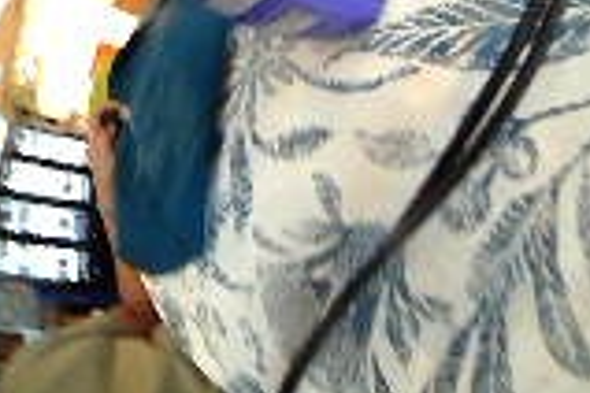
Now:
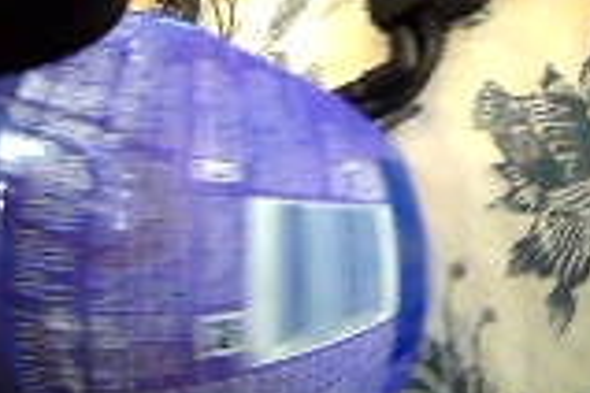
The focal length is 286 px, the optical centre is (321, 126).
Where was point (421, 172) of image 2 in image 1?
out of view
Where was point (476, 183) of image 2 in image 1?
out of view
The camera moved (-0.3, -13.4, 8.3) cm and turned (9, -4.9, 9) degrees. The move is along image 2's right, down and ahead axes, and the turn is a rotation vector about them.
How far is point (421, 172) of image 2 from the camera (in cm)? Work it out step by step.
In image 1: out of view, so can't triangulate
Estimated depth ~ 8.2 cm
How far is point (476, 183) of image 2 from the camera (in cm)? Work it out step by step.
In image 1: out of view, so can't triangulate
Estimated depth ~ 6.9 cm
